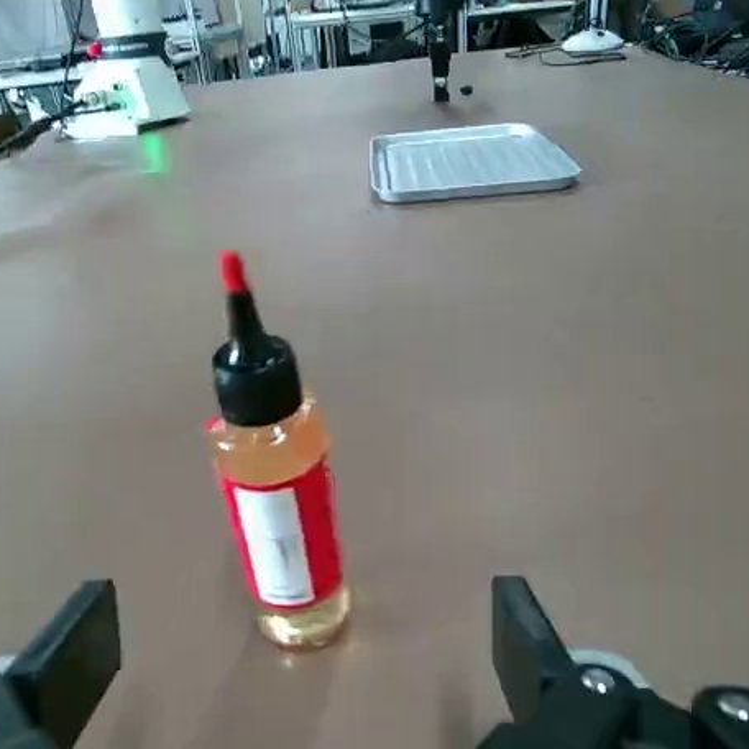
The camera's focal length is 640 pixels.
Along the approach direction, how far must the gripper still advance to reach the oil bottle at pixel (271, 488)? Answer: About 1.7 cm.
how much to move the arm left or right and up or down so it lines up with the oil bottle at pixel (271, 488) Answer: 1.1 cm to the left / 1.8 cm up.
